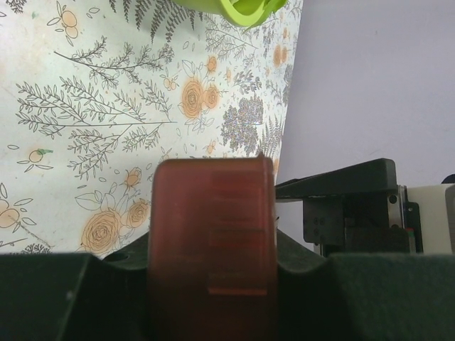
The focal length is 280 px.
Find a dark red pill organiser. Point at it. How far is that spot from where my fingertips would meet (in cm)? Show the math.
Where the fingertips would meet: pixel (219, 206), depth ≈ 14.9 cm
Dark red pill organiser: pixel (212, 278), depth ≈ 6.5 cm
Forward = object depth - fingertip depth = 6.5 - 14.9 = -8.4 cm
Right of the fingertips ≈ -0.1 cm
Down from the fingertips ≈ 0.7 cm
Straight-line distance = √(forward² + right² + down²) = √((-8.4)² + (-0.1)² + 0.7²) = 8.4 cm
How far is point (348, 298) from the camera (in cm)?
3.2
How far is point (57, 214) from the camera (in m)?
0.20
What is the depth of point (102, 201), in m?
0.23
